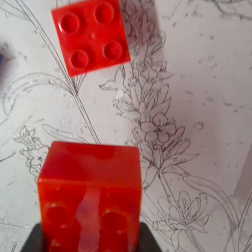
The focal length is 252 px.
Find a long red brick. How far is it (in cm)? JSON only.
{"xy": [88, 182], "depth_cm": 7.5}
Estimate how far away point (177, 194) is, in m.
0.186
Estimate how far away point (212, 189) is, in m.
0.184
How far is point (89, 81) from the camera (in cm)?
16.5
